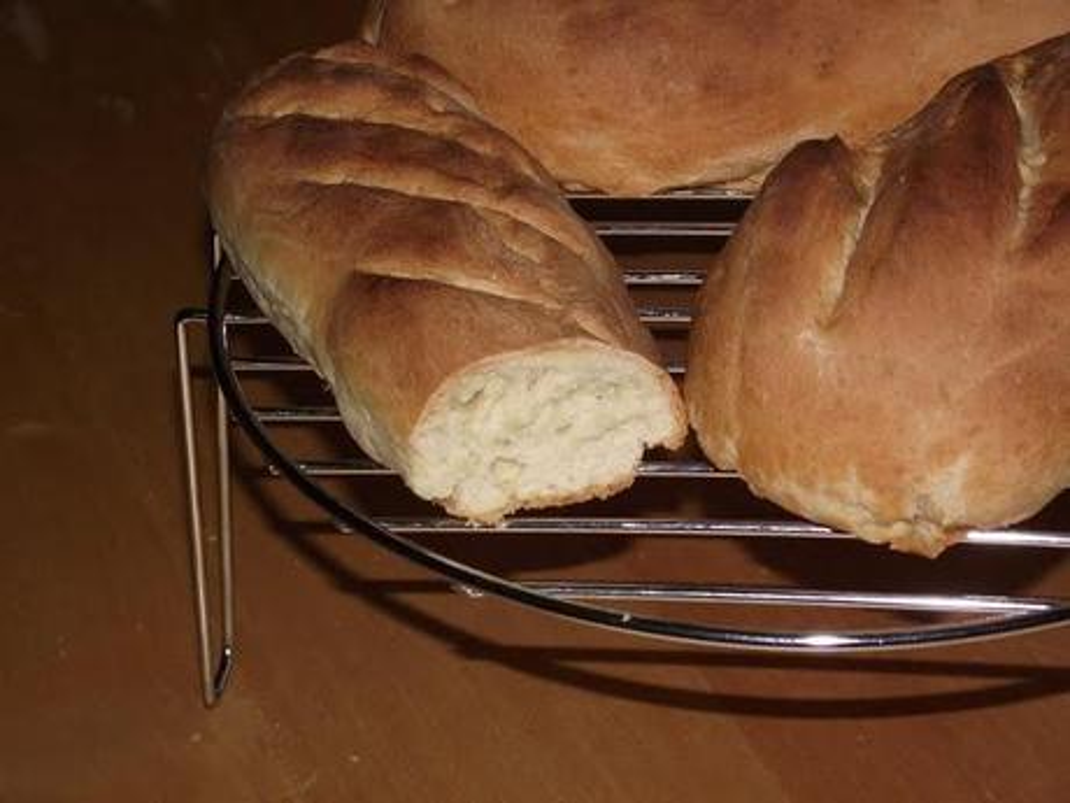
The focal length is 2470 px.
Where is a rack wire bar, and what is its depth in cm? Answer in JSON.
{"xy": [787, 599], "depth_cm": 50.9}
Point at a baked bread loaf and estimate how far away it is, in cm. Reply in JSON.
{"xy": [436, 285], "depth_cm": 51.2}
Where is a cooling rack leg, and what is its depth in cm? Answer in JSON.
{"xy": [198, 557], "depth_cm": 60.6}
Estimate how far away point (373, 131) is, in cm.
55.3
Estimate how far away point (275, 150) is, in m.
0.558
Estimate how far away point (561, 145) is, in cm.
60.3
